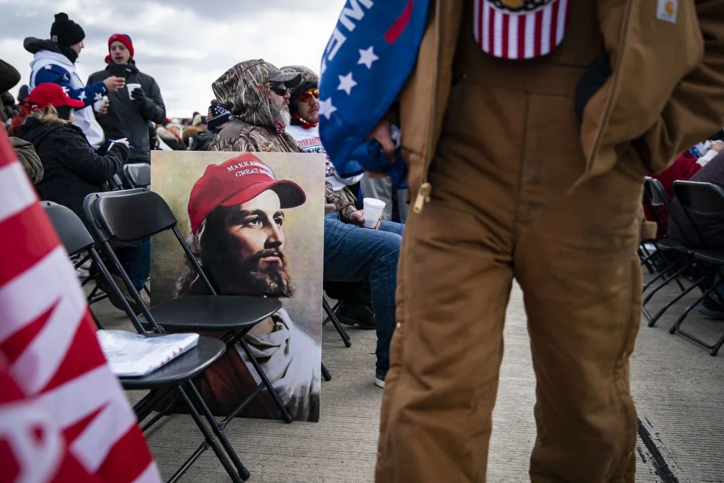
### Depth-wise, the winter glove at pixel [591, 83] or the white paper on chair at pixel [142, 350]: which comes first? Reply in plain English.
Of the winter glove at pixel [591, 83] and the white paper on chair at pixel [142, 350], the camera is closer to the winter glove.

